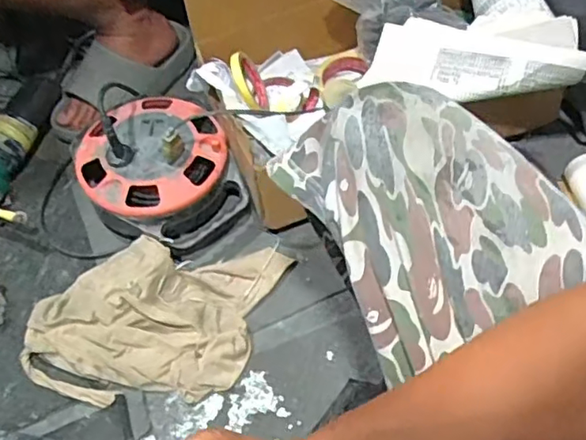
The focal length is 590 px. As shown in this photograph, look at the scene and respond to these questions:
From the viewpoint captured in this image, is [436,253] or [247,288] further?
[247,288]

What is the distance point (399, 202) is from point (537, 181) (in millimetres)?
91

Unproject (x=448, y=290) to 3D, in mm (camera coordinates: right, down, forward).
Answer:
(102, 46, 389)

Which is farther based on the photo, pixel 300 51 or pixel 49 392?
pixel 300 51

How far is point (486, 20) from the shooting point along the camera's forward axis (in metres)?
0.813

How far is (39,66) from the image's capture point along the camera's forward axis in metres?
1.009

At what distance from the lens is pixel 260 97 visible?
35.07 inches

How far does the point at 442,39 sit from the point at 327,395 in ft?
1.582

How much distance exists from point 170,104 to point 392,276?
1.881ft

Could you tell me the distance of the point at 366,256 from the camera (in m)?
0.418

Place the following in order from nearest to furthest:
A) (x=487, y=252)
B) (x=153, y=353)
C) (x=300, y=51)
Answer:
(x=487, y=252)
(x=153, y=353)
(x=300, y=51)

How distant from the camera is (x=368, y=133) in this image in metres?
0.404

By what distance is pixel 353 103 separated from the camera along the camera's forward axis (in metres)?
0.415

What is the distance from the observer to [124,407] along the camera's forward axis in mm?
700

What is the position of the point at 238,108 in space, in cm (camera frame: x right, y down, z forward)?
(-6.7, -13.7, 72.6)

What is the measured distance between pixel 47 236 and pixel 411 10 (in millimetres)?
609

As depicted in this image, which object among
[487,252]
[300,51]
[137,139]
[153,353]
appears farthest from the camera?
[300,51]

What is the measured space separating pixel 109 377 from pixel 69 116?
0.437 meters

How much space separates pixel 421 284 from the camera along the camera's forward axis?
39.5 centimetres

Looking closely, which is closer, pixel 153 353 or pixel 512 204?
pixel 512 204

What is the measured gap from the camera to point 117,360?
0.726 meters

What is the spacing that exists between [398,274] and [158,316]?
0.424 m

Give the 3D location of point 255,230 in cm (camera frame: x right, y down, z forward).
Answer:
(-5.4, 1.5, 84.2)
